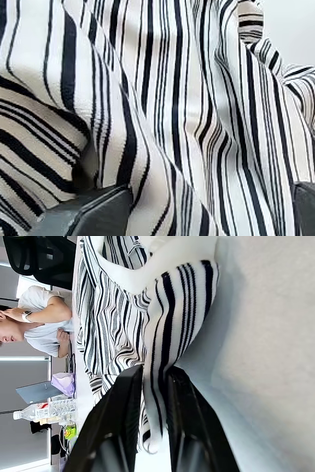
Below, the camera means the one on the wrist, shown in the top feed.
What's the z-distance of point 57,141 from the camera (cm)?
10.5 cm.

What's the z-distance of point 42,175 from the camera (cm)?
10.6 cm.

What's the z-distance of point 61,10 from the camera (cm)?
11.7 cm.

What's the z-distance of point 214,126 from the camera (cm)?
18.4 cm.

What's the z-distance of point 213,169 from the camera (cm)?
17.0 cm.

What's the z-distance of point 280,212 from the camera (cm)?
15.9 cm.

